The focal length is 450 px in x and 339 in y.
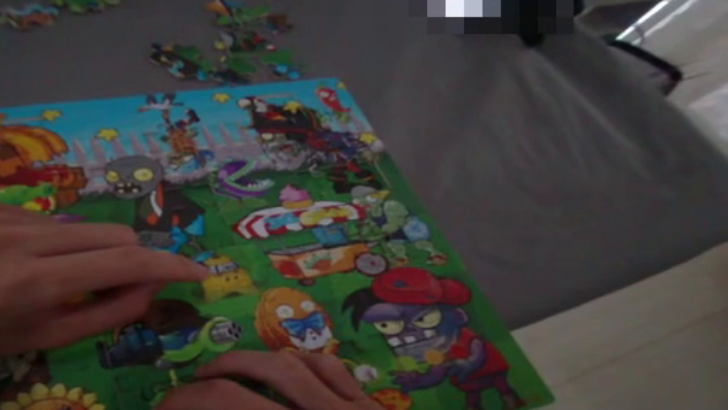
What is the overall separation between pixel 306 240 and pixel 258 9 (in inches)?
9.95

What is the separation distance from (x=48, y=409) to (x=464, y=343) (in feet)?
0.685

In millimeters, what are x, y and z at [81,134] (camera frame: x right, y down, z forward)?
(-165, -60, 251)

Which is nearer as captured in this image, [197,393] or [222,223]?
[197,393]

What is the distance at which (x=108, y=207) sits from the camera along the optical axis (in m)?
0.228

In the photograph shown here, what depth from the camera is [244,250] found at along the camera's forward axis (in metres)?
0.241

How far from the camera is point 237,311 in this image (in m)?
0.215

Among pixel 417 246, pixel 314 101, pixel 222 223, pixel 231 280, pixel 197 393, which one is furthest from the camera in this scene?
pixel 314 101

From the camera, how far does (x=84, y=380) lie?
0.552ft

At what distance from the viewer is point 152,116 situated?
0.279m

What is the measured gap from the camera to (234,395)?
145 mm

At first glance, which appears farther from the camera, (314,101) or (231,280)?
(314,101)

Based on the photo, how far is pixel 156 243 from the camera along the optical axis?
0.738ft

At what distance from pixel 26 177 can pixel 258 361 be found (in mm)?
189

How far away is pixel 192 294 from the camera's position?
21.5 cm

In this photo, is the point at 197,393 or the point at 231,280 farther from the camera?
the point at 231,280

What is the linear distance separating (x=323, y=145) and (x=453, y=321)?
6.47 inches

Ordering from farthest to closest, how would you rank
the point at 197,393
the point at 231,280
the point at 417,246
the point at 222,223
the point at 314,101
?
the point at 314,101, the point at 417,246, the point at 222,223, the point at 231,280, the point at 197,393

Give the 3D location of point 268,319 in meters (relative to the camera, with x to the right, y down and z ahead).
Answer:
(-0.046, 0.076, 0.220)

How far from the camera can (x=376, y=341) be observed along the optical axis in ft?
0.768

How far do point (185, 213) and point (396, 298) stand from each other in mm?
132

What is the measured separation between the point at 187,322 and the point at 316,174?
0.481 ft

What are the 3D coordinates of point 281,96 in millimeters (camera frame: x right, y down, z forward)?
(-57, -98, 328)
